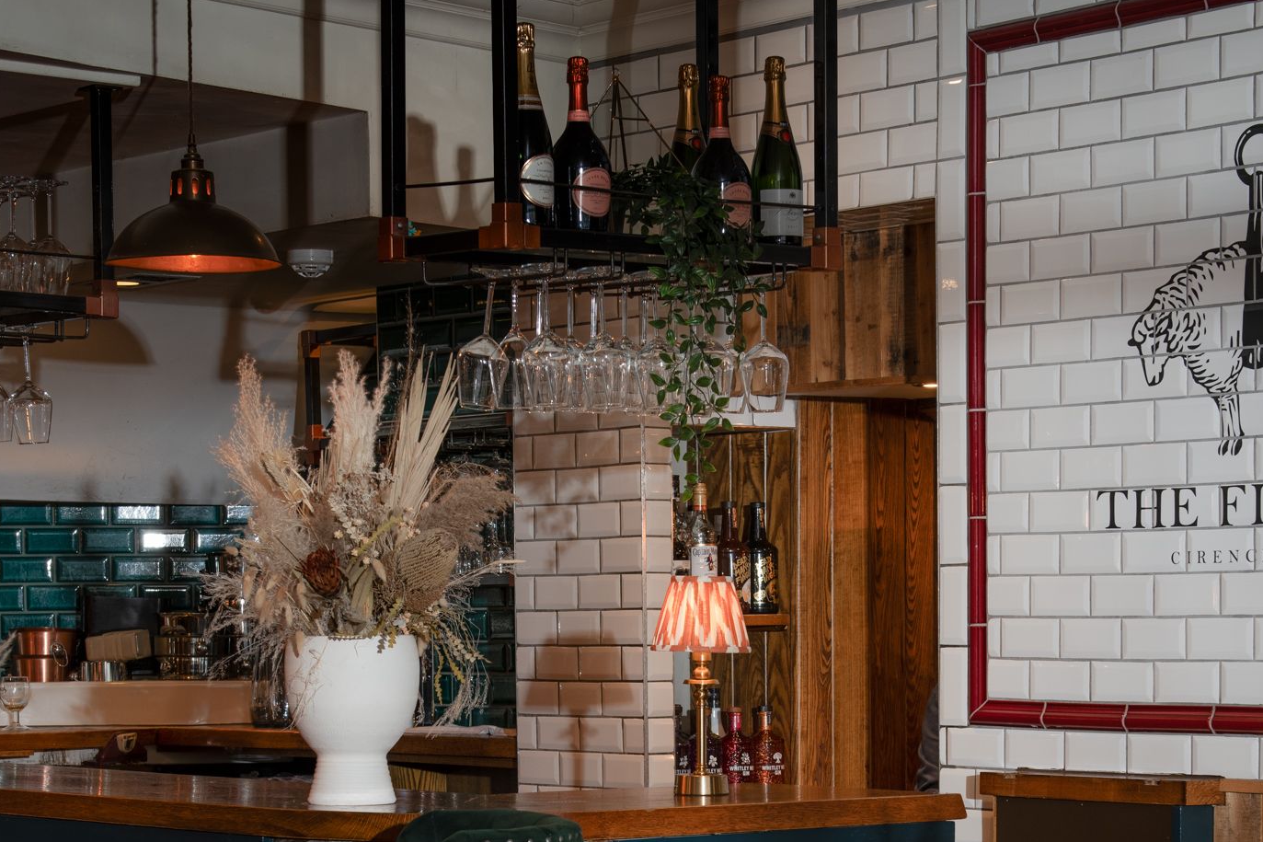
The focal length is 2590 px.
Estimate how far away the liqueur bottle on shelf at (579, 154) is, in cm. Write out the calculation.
Edge pixels: (580, 56), (583, 231)
True span ~ 33.9 cm
Apparent span = sqrt((583 - 580)**2 + (231 - 56)**2) = 175 px
Depth = focal length * true span / apparent span = 2590 * 33.9 / 175 = 501.7 cm
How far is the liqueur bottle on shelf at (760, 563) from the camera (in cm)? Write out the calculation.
Edge pixels: (759, 501), (763, 613)
True span ~ 28.6 cm
Apparent span = sqrt((763 - 759)**2 + (613 - 501)**2) = 112 px
Depth = focal length * true span / apparent span = 2590 * 28.6 / 112 = 661.4 cm
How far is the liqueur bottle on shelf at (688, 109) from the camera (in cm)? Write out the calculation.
Edge pixels: (694, 64), (684, 169)
True span ~ 21.2 cm
Apparent span = sqrt((694 - 684)**2 + (169 - 64)**2) = 105 px
Depth = focal length * true span / apparent span = 2590 * 21.2 / 105 = 522.9 cm
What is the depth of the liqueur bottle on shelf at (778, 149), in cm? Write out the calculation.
Edge pixels: (767, 58), (794, 245)
True span ~ 39.3 cm
Apparent span = sqrt((794 - 767)**2 + (245 - 58)**2) = 189 px
Depth = focal length * true span / apparent span = 2590 * 39.3 / 189 = 538.6 cm
